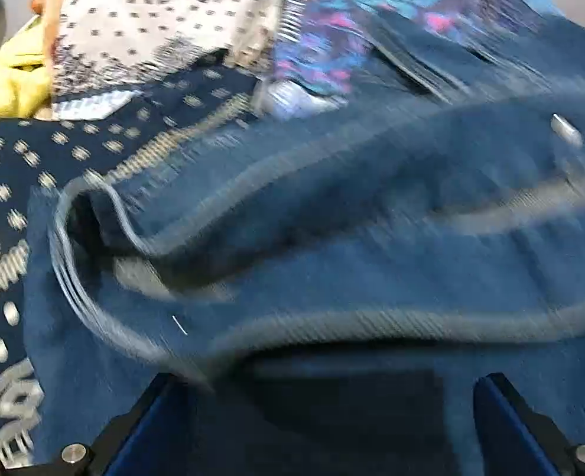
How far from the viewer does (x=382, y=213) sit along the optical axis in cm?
11.4

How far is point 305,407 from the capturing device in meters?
0.10

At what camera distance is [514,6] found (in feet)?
0.93

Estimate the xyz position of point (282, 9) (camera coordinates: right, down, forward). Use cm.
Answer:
(-1.6, -22.5, 30.7)

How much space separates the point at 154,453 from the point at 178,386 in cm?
2.4

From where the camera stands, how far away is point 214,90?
0.24 meters

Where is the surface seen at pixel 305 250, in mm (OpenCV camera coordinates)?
(4, 4, 115)

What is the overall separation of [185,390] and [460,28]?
313 millimetres

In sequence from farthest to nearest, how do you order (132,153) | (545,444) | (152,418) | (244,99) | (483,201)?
(244,99) → (132,153) → (483,201) → (152,418) → (545,444)

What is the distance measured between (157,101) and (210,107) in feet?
0.14

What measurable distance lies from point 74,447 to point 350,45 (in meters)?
0.29

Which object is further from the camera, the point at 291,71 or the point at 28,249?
the point at 291,71

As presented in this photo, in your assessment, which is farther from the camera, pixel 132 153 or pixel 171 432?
pixel 132 153

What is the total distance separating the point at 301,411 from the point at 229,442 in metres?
0.03

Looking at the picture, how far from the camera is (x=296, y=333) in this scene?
0.316 feet

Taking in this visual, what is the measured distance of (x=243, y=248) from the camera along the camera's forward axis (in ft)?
0.38

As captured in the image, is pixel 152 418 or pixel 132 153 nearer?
pixel 152 418

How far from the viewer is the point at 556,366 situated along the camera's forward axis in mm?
91

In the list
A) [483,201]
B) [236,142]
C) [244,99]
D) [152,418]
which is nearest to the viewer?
[152,418]

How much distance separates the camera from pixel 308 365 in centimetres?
10.8

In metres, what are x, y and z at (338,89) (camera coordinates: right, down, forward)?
(0.030, -0.102, 0.233)

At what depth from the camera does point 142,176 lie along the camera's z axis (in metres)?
0.17

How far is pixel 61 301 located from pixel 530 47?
0.28 metres
